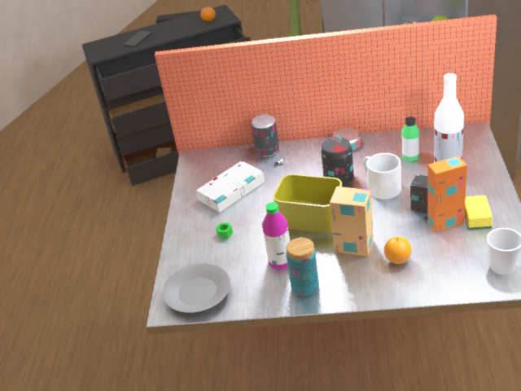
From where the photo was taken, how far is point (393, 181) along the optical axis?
2.01 meters

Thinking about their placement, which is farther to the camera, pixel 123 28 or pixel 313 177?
pixel 123 28

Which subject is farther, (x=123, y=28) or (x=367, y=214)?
(x=123, y=28)

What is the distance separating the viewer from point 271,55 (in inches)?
85.37

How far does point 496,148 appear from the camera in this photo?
2156mm

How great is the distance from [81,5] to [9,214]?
166.9 cm

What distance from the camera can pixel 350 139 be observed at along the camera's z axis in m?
2.23

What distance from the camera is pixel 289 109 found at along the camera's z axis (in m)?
2.28

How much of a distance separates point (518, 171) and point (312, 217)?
1644 millimetres

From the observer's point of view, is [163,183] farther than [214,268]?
Yes

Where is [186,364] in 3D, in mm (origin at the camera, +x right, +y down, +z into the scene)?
(-262, 595, 2632)

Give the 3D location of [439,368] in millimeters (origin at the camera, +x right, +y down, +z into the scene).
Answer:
(592, 573, 2477)

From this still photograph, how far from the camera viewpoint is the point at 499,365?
8.056 feet

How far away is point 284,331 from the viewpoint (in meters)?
2.70

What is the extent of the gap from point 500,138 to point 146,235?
153.6 cm

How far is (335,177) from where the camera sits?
6.845 ft

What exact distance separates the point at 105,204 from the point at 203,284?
170.6 cm
